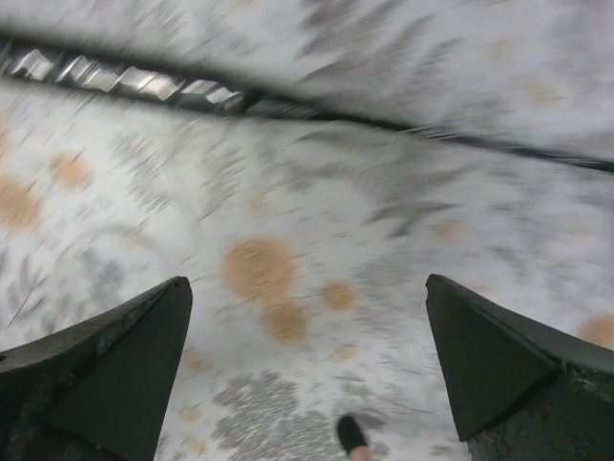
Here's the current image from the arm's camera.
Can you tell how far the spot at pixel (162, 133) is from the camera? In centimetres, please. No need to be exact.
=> approximately 22 cm
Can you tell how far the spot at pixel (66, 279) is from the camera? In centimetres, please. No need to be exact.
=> approximately 25 cm
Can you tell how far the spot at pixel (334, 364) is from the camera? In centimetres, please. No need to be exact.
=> approximately 29 cm
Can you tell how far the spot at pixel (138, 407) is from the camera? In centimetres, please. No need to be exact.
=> approximately 10 cm
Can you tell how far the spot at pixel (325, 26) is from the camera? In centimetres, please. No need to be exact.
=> approximately 22 cm
